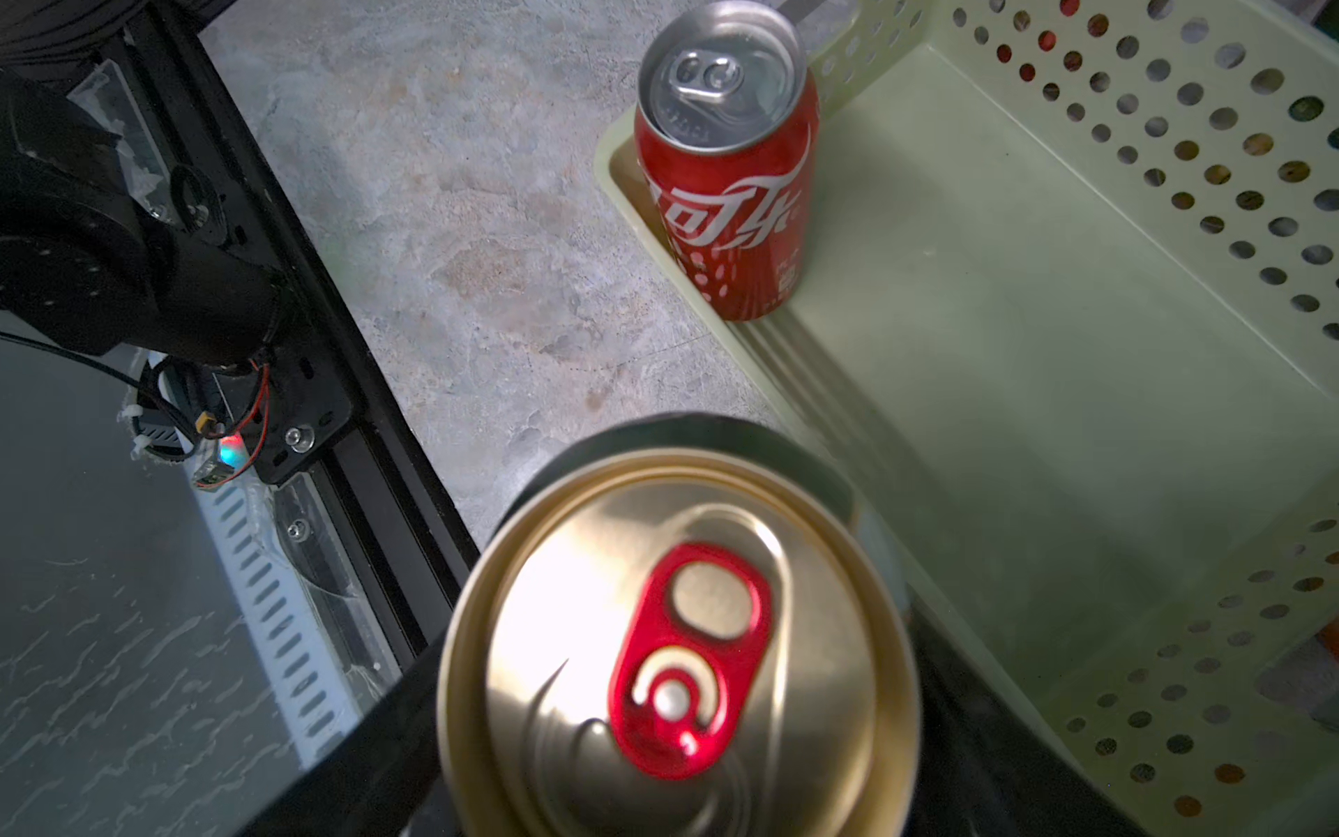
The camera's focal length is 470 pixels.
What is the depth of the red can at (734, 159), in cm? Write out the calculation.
Physical size: about 6.3 cm
Edges: (638, 152), (813, 166)
Size in pixels = sqrt((813 - 638)^2 + (166 - 152)^2) = 176 px
Depth = focal length * physical size / size in pixels = 470 * 6.3 / 176 = 16.8 cm
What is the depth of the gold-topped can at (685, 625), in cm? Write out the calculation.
Physical size: about 6.1 cm
Edges: (452, 625), (902, 625)
Size in pixels = 902 - 452 = 450 px
Depth = focal length * physical size / size in pixels = 470 * 6.1 / 450 = 6.4 cm
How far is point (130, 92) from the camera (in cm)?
37.8
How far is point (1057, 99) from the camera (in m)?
0.228
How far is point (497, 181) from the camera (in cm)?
31.2
